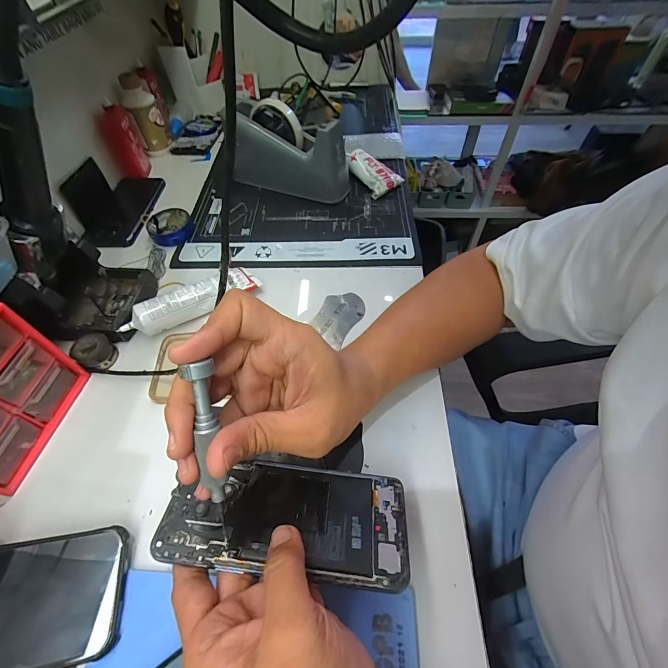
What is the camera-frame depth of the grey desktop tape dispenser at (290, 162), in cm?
52.5
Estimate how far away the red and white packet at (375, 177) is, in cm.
55.0
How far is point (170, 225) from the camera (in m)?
0.487
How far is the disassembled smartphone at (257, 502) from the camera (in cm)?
23.3
